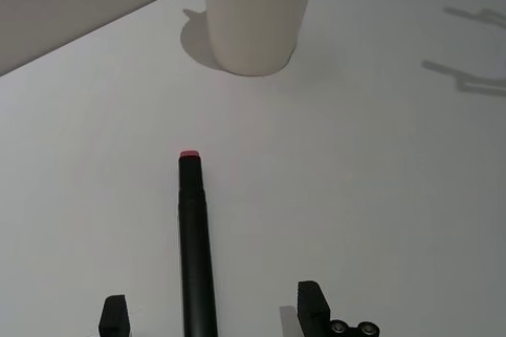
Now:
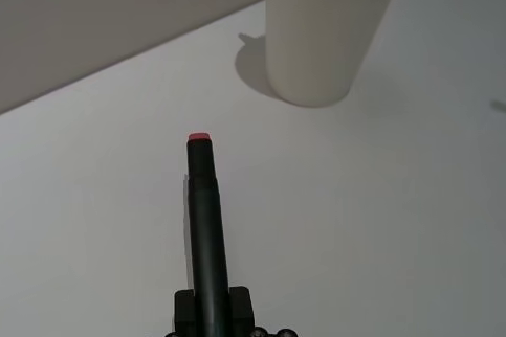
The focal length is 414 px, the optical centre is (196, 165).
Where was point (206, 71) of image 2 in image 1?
[152, 49]
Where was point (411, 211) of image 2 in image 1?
[352, 169]
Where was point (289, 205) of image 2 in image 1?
[237, 172]
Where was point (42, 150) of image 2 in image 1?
out of view
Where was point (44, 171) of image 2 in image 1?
out of view
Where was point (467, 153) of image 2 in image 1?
[402, 111]
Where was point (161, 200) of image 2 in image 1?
[113, 176]
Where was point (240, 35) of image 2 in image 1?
[185, 10]
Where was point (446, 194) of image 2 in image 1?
[384, 150]
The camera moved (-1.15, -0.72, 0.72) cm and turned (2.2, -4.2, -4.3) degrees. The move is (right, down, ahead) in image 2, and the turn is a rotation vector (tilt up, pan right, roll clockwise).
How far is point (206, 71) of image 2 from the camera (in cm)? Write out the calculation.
Same point in image 1: (152, 49)
Lens distortion: small
Without the rotation = (152, 49) rotated by (-2.2, 4.2, 4.3) degrees = (191, 65)
Disparity in x = 191 - 206 = -15 px
Pixels from centre = 191 - 196 = -5 px
Depth = (focal length * move right - pixels from centre * move ahead) / disparity = (414 * (-1.15) - (-5) * 0.72) / (-15) = (-476.1 - (-3.6)) / (-15) = -472.5 / (-15) = 31.5 cm
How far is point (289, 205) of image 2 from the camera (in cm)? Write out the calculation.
Same point in image 1: (237, 172)
Lens distortion: small
Without the rotation = (237, 172) rotated by (-2.2, 4.2, 4.3) degrees = (267, 192)
Disparity in x = 267 - 289 = -22 px
Pixels from centre = 267 - 196 = 71 px
Depth = (focal length * move right - pixels from centre * move ahead) / disparity = (414 * (-1.15) - 71 * 0.72) / (-22) = (-476.1 - 51.12) / (-22) = -527.22 / (-22) = 24.0 cm
